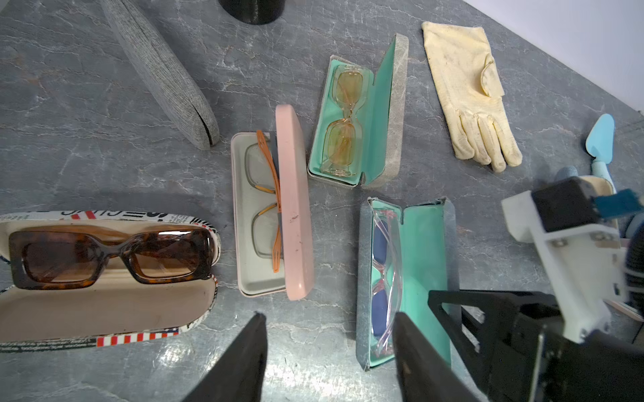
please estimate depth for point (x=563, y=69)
47.0 cm
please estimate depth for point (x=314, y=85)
30.6 cm
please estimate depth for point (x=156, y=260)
19.9 cm
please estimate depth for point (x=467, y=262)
31.9 cm
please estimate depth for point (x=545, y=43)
46.3 cm
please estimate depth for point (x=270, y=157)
24.4 cm
